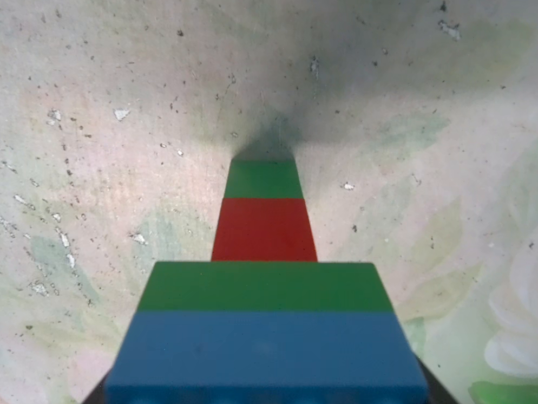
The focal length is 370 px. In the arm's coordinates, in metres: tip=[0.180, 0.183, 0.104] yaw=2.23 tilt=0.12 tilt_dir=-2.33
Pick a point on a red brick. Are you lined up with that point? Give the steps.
Red brick: pixel (265, 229)
Spot straight below the gripper: (261, 197)
Gap right in the image ≈ 0.001 m
Gap up in the image ≈ 0.017 m (measured parallel to the ground, though from here the point appears below the landing spot)
Image right, in the arm's axes = (cos(yaw), sin(yaw)) = (cos(2.23), sin(2.23)) = (-0.612, 0.790)
Image up, in the arm's axes = (-sin(yaw), cos(yaw)) = (-0.790, -0.612)
Move = gap right · image right + gap up · image up = 0.001 · (-0.612, 0.790) + 0.017 · (-0.790, -0.612) = (-0.014, -0.010) m
Goal = tip + move = (0.180, 0.183) + (-0.014, -0.010) = (0.166, 0.173) m
Distance to move = √((-0.014)² + (-0.010)²) = 0.017 m
Lined up (within 0.02 m)? 0.017 < 0.02, so yes
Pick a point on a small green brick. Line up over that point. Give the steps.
Small green brick: pixel (263, 179)
Spot straight below the gripper: (261, 197)
Gap right in the image ≈ 0.001 m
Gap up in the image ≈ 0.018 m
Image right, in the arm's axes = (cos(yaw), sin(yaw)) = (cos(2.23), sin(2.23)) = (-0.612, 0.790)
Image up, in the arm's axes = (-sin(yaw), cos(yaw)) = (-0.790, -0.612)
Move = gap right · image right + gap up · image up = 0.001 · (-0.612, 0.790) + 0.018 · (-0.790, -0.612) = (-0.015, -0.010) m
Goal = tip + move = (0.180, 0.183) + (-0.015, -0.010) = (0.165, 0.173) m
Distance to move = √((-0.015)² + (-0.010)²) = 0.018 m
Lined up already (within 0.02 m)? 0.018 < 0.02, so yes
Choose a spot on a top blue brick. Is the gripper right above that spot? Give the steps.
Top blue brick: pixel (265, 351)
Spot straight below the gripper: (261, 197)
Gap right in the image ≈ 0.001 m
Gap up in the image ≈ 0.023 m (measured parallel to the ground, though from here the point appears below the landing spot)
Image right, in the arm's axes = (cos(yaw), sin(yaw)) = (cos(2.23), sin(2.23)) = (-0.612, 0.790)
Image up, in the arm's axes = (-sin(yaw), cos(yaw)) = (-0.790, -0.612)
Move = gap right · image right + gap up · image up = 0.001 · (-0.612, 0.790) + 0.023 · (-0.790, -0.612) = (-0.019, -0.013) m
Goal = tip + move = (0.180, 0.183) + (-0.019, -0.013) = (0.161, 0.170) m
Distance to move = √((-0.019)² + (-0.013)²) = 0.023 m
Lined up (within 0.02 m)? 0.023 ≥ 0.02, so no
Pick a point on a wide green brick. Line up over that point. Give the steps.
Wide green brick: pixel (265, 286)
Spot straight below the gripper: (261, 197)
Gap right in the image ≈ 0.001 m
Gap up in the image ≈ 0.024 m (measured parallel to the ground, though from here the point appears below the landing spot)
Image right, in the arm's axes = (cos(yaw), sin(yaw)) = (cos(2.23), sin(2.23)) = (-0.612, 0.790)
Image up, in the arm's axes = (-sin(yaw), cos(yaw)) = (-0.790, -0.612)
Move = gap right · image right + gap up · image up = 0.001 · (-0.612, 0.790) + 0.024 · (-0.790, -0.612) = (-0.020, -0.014) m
Goal = tip + move = (0.180, 0.183) + (-0.020, -0.014) = (0.160, 0.169) m
Distance to move = √((-0.020)² + (-0.014)²) = 0.024 m
Lined up already (within 0.02 m)? 0.024 ≥ 0.02, so no
